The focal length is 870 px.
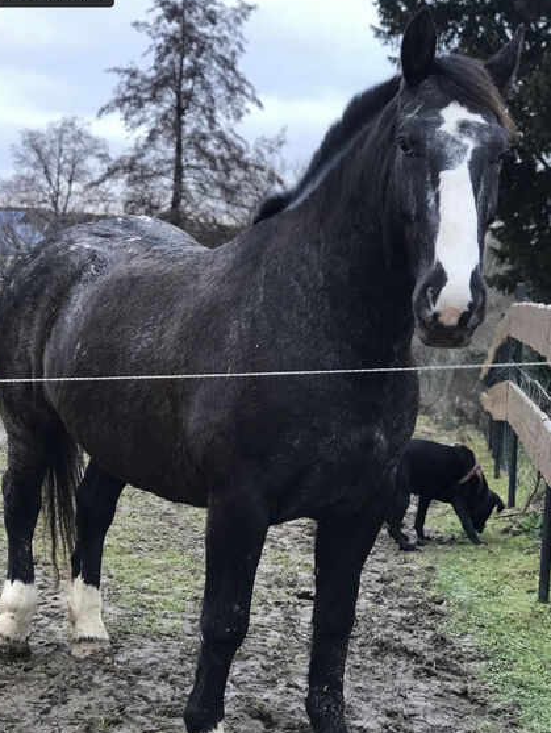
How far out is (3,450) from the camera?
33.1ft

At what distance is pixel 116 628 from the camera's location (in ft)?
15.0

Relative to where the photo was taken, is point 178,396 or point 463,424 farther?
point 463,424

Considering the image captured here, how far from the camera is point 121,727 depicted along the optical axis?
3436 millimetres

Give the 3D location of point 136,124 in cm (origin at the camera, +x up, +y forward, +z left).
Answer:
(523, 1885, 301)

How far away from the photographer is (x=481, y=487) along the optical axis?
7160mm

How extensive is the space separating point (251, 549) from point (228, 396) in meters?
0.53

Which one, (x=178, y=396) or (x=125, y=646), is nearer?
(x=178, y=396)

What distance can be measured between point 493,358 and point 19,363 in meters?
6.87

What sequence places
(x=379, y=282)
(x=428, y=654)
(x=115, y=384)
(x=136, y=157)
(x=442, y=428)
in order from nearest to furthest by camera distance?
(x=379, y=282) → (x=115, y=384) → (x=428, y=654) → (x=442, y=428) → (x=136, y=157)

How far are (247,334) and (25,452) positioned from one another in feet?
5.98

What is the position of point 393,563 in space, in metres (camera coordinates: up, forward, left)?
(-1.43, 6.25, -0.86)

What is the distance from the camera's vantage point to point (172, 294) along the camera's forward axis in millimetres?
3529

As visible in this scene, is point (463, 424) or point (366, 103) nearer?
point (366, 103)

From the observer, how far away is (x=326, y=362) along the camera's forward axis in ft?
9.50

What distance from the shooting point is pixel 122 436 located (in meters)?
3.57

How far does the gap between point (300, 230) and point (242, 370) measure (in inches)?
21.5

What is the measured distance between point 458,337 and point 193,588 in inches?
134

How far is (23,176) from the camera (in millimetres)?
21871

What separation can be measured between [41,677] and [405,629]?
195 centimetres

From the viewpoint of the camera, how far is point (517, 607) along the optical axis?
16.8 feet

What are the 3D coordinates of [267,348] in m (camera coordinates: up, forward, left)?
(0.06, 2.97, 0.03)

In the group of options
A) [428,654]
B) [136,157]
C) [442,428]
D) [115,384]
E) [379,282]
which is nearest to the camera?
[379,282]
